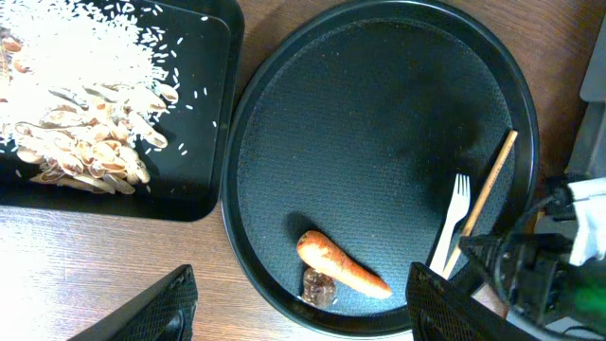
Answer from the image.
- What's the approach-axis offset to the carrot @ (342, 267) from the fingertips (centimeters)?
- 17.7 centimeters
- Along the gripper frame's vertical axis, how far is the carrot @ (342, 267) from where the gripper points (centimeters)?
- 16.2 centimeters down
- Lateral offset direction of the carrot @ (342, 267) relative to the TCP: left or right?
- right
